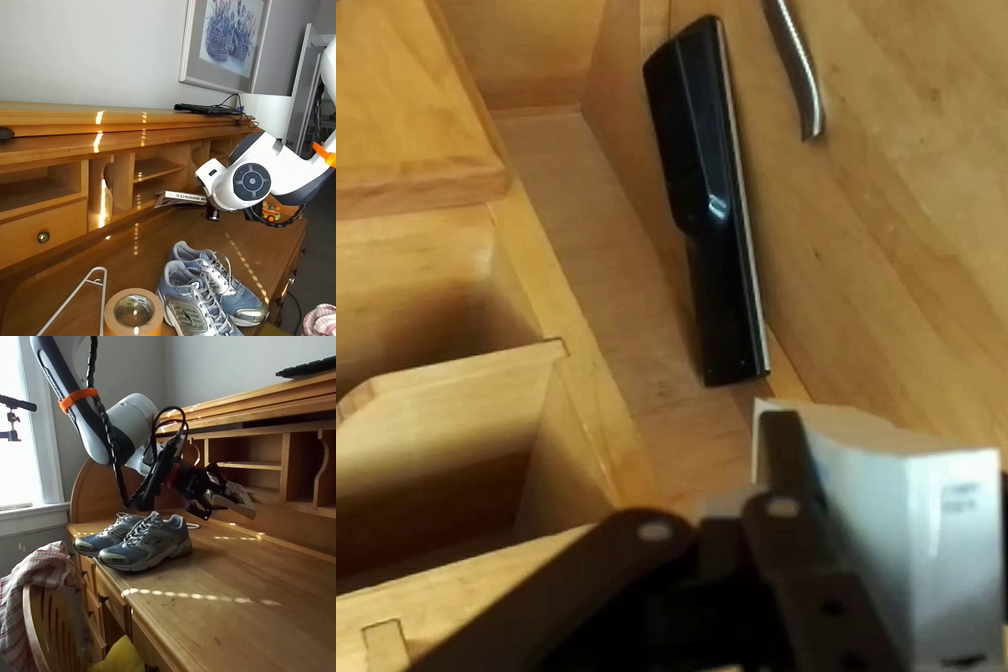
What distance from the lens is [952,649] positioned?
11.5 cm

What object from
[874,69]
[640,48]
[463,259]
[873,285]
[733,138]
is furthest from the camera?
[640,48]

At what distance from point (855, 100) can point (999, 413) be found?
0.493 feet

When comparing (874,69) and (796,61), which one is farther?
(796,61)

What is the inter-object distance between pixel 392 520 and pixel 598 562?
0.894 ft

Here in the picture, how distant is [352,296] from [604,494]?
13.2 cm

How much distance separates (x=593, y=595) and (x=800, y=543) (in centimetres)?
2.9

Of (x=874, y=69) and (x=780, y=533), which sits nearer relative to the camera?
(x=780, y=533)

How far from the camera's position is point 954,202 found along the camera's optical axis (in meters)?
0.356

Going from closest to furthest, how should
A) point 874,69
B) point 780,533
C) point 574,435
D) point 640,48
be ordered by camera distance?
1. point 780,533
2. point 574,435
3. point 874,69
4. point 640,48

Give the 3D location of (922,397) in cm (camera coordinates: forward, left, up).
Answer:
(39.1, -11.1, -2.8)

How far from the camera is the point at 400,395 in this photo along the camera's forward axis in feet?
0.960

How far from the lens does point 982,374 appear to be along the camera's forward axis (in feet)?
1.171

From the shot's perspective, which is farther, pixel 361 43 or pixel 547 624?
pixel 361 43

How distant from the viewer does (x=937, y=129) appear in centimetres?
35.7

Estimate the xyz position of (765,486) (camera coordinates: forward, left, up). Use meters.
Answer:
(0.141, -0.015, -0.024)

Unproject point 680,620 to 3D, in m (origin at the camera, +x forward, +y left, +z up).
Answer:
(0.117, -0.001, -0.038)

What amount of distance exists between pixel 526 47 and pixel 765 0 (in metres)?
0.187

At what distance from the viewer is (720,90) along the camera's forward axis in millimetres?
467

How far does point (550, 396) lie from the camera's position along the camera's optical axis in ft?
1.072

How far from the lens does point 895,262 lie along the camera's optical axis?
1.285 feet

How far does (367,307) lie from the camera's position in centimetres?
35.3

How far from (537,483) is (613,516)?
0.814ft
